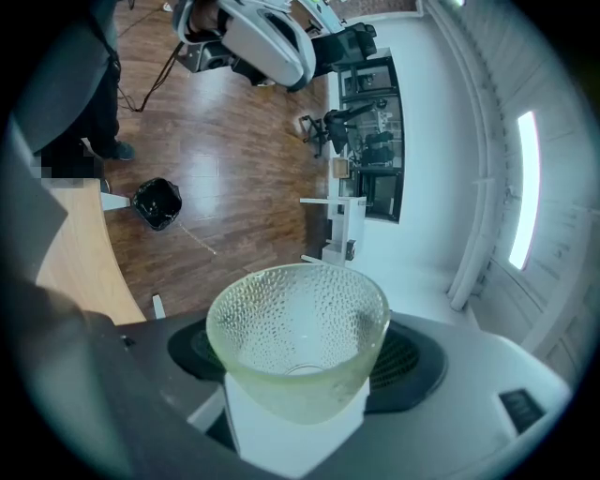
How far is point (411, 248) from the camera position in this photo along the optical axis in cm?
192.0

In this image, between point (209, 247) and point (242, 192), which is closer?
point (209, 247)

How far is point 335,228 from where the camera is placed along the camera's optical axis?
2719 millimetres

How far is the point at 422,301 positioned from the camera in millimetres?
1326

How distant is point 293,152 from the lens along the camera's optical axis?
1668 mm

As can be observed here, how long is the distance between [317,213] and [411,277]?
1.783m

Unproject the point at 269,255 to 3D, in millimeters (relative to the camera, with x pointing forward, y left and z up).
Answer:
(1595, 345, -204)

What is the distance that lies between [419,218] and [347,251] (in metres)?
1.361

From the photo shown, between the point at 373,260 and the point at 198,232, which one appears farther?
the point at 373,260

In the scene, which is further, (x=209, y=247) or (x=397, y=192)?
(x=397, y=192)

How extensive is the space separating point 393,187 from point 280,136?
6.339ft

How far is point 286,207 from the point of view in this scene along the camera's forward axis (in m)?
1.714

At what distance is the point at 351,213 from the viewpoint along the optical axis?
5.057 feet

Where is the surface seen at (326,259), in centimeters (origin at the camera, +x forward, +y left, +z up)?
(246.6, -47.8, -38.2)

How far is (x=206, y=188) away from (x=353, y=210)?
1522 millimetres

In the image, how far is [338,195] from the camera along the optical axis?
2.785 metres

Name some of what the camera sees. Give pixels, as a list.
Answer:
- glass cup (298, 328)

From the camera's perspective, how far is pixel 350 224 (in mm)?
1570
